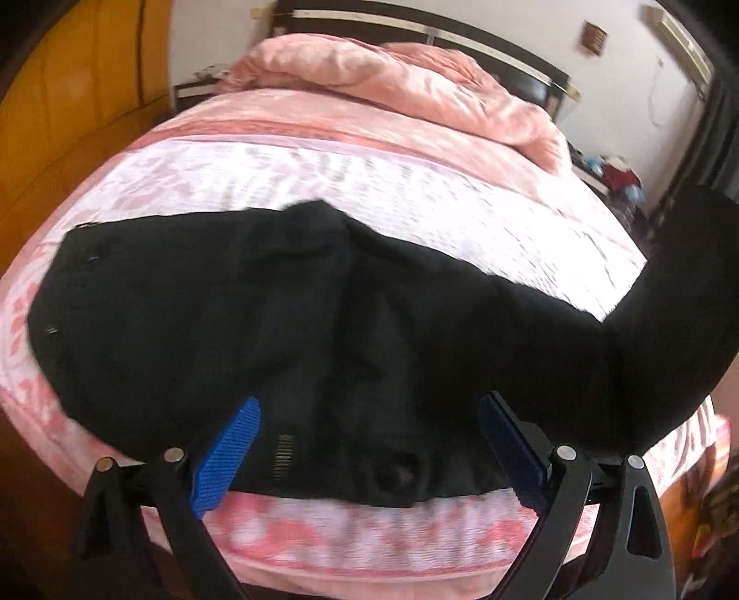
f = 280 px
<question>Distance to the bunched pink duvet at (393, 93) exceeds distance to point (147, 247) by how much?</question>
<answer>48.3 cm</answer>
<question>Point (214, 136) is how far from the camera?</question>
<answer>43.1 cm</answer>
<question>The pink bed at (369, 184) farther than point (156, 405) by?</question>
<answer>25.5 cm</answer>
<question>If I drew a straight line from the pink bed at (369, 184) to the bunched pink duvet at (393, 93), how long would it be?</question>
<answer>56.2 cm</answer>
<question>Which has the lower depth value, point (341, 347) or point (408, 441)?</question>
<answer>point (408, 441)</answer>
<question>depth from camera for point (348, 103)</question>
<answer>70.9 cm</answer>
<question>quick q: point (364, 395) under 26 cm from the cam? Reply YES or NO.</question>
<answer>YES</answer>
